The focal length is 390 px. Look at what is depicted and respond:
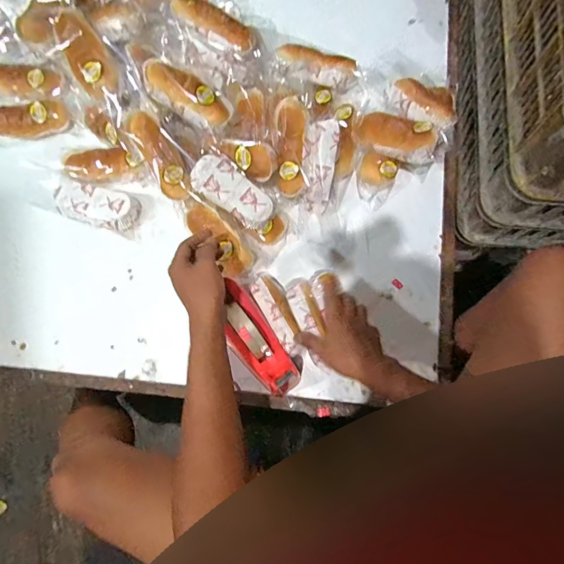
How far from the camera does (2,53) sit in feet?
2.462

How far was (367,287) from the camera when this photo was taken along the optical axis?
2.275 ft

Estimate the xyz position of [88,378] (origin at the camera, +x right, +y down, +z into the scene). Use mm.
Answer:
(-322, 162, 625)

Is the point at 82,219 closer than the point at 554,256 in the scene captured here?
No

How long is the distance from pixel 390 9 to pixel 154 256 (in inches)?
27.17

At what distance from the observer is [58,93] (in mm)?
738

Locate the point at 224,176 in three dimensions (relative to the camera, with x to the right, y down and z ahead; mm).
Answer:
(-92, -164, 625)

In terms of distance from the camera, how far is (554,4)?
535mm

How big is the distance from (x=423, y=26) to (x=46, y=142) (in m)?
0.765

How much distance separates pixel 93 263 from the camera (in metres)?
0.683

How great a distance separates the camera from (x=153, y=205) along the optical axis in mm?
708

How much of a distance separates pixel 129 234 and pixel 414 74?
61.2cm

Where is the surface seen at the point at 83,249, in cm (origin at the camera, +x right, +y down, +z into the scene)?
(-35.3, -5.6, 68.7)

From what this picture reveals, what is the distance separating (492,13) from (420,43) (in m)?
0.139

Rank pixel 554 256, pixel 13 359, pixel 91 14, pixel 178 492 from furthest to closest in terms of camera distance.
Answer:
1. pixel 91 14
2. pixel 13 359
3. pixel 554 256
4. pixel 178 492

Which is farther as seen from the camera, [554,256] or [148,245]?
[148,245]

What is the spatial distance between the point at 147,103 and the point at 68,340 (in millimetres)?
414

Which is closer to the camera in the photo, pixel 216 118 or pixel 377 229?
pixel 216 118

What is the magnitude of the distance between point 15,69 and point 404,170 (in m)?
0.736

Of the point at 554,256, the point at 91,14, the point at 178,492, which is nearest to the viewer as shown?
the point at 178,492

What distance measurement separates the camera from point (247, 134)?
0.690m

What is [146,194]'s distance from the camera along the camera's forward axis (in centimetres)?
71.3

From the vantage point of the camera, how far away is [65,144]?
72.7 centimetres
